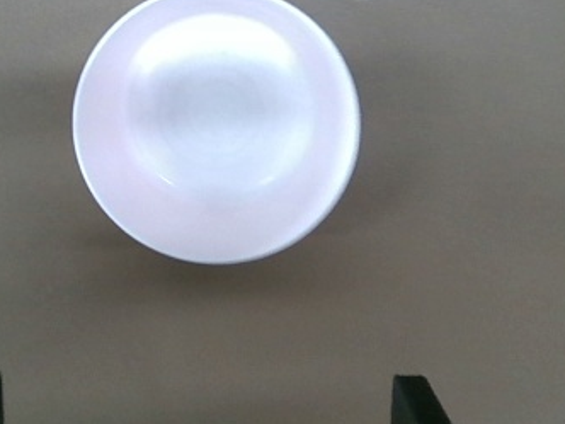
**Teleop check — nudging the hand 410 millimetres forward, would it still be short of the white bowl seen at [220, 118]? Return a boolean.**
False

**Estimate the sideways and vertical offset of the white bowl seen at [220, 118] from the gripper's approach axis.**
Left by 1 millimetre / up by 58 millimetres

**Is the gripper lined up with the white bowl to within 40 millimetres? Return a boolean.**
False

